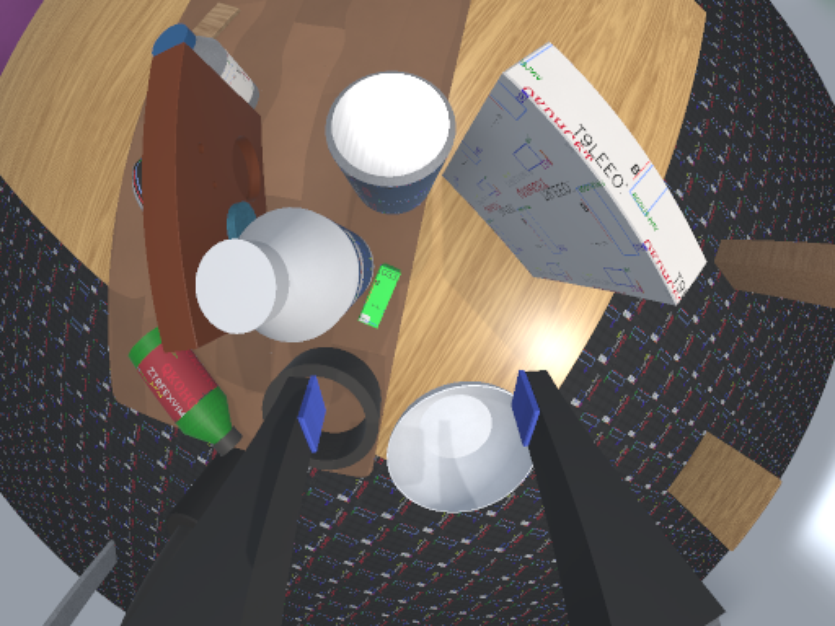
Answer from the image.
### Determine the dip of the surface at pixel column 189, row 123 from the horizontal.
90 degrees

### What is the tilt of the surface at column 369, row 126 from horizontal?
0 degrees

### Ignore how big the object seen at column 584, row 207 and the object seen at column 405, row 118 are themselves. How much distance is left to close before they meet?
8 millimeters

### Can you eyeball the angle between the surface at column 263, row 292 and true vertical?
90 degrees

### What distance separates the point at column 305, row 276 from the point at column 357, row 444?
183 millimeters

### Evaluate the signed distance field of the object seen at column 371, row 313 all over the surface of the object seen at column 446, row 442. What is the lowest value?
66 millimeters

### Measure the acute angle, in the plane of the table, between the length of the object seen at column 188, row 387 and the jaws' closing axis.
55 degrees

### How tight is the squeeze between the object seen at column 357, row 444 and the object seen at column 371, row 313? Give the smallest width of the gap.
45 millimeters

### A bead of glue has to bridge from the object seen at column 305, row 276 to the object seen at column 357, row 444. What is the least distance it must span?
38 millimeters

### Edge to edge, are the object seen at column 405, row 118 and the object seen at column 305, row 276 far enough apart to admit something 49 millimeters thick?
nope

